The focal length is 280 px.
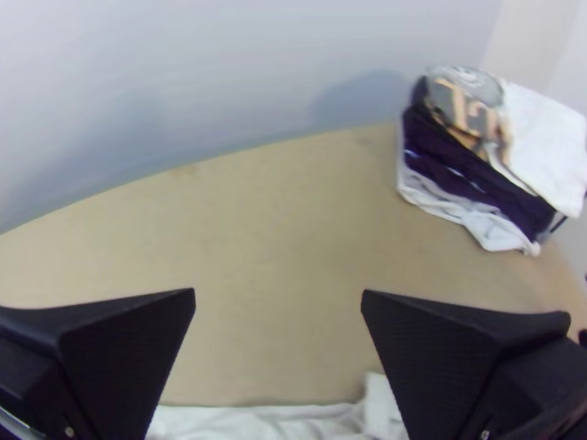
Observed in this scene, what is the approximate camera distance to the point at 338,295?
308 millimetres

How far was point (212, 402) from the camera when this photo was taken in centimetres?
22.1

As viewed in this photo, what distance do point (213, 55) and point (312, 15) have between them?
0.195 m

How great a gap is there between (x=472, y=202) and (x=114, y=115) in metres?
0.602

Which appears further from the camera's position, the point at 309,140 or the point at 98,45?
the point at 309,140

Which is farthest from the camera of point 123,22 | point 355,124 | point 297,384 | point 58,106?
point 355,124

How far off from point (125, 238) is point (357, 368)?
320mm

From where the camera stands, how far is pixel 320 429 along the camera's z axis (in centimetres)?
21.6

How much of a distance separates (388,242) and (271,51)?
380mm

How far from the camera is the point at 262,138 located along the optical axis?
0.591 meters

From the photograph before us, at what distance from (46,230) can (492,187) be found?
0.673 metres

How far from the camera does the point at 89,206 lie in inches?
13.49

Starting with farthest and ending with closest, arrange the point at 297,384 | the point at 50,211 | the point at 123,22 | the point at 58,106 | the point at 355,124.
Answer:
the point at 355,124
the point at 50,211
the point at 58,106
the point at 123,22
the point at 297,384

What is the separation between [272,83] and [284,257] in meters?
0.348

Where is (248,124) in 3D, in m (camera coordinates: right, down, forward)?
(-0.090, -0.196, 0.545)

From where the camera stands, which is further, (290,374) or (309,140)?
(309,140)

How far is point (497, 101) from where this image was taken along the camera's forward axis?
0.311 m

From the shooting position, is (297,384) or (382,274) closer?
(297,384)

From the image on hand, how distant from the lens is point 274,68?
0.471 meters

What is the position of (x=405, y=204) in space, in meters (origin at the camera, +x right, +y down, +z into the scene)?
(0.171, -0.025, 0.405)

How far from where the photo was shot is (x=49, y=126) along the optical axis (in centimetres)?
32.6

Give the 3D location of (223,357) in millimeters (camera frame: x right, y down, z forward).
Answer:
(-68, 138, 252)

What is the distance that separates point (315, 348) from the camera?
0.268 m
